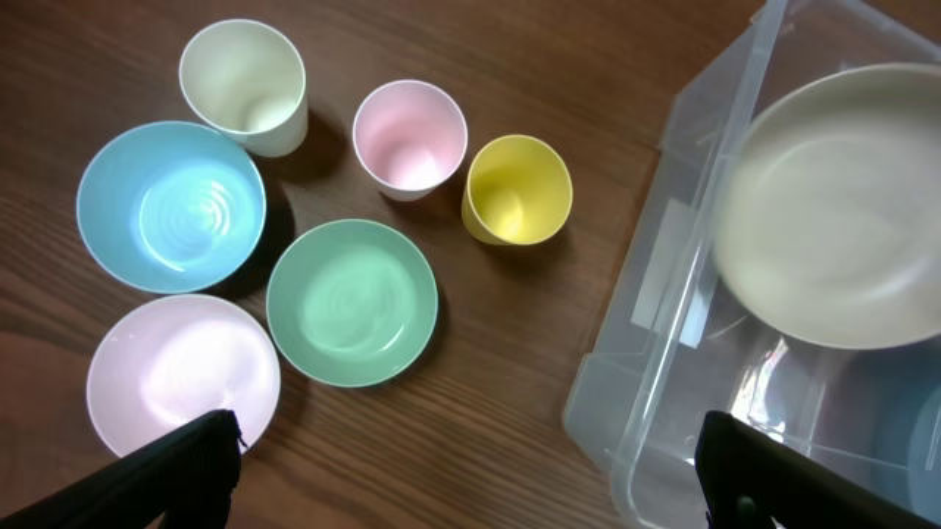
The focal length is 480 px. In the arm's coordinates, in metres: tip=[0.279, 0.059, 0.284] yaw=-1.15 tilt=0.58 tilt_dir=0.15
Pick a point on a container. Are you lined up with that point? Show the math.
Container: pixel (687, 359)
Going straight down, the gripper lands at: (405, 346)
Offset right in the image: about 0.253 m
Offset up in the image: about -0.014 m
Image right, in the arm's axes = (cos(yaw), sin(yaw)) = (cos(-1.15), sin(-1.15)) = (0.408, -0.913)
Image up, in the arm's axes = (-sin(yaw), cos(yaw)) = (0.913, 0.408)
Move = offset right * image right + offset up * image up = 0.253 * (0.408, -0.913) + (-0.014) * (0.913, 0.408) = (0.090, -0.237) m
Goal = tip + move = (0.279, 0.059) + (0.090, -0.237) = (0.369, -0.178) m
Length of the move = sqrt(0.090^2 + (-0.237)^2) = 0.254 m
Lined up (within 0.02 m)? 0.254 >= 0.02, so no
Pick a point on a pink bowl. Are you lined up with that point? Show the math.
Pink bowl: pixel (184, 362)
Going straight down, the gripper lands at: (405, 346)
Offset right in the image: about -0.162 m
Offset up in the image: about -0.013 m
Image right, in the arm's axes = (cos(yaw), sin(yaw)) = (cos(-1.15), sin(-1.15)) = (0.408, -0.913)
Image up, in the arm's axes = (-sin(yaw), cos(yaw)) = (0.913, 0.408)
Move = offset right * image right + offset up * image up = -0.162 * (0.408, -0.913) + (-0.013) * (0.913, 0.408) = (-0.078, 0.143) m
Goal = tip + move = (0.279, 0.059) + (-0.078, 0.143) = (0.201, 0.202) m
Length of the move = sqrt((-0.078)^2 + 0.143^2) = 0.163 m
Lined up (within 0.02 m)? 0.163 >= 0.02, so no
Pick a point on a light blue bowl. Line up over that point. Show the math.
Light blue bowl: pixel (171, 190)
Going straight down, the gripper lands at: (405, 346)
Offset right in the image: about -0.180 m
Offset up in the image: about 0.118 m
Image right, in the arm's axes = (cos(yaw), sin(yaw)) = (cos(-1.15), sin(-1.15)) = (0.408, -0.913)
Image up, in the arm's axes = (-sin(yaw), cos(yaw)) = (0.913, 0.408)
Move = offset right * image right + offset up * image up = -0.180 * (0.408, -0.913) + 0.118 * (0.913, 0.408) = (0.034, 0.212) m
Goal = tip + move = (0.279, 0.059) + (0.034, 0.212) = (0.313, 0.271) m
Length of the move = sqrt(0.034^2 + 0.212^2) = 0.215 m
Already lined up (within 0.02 m)? 0.215 >= 0.02, so no
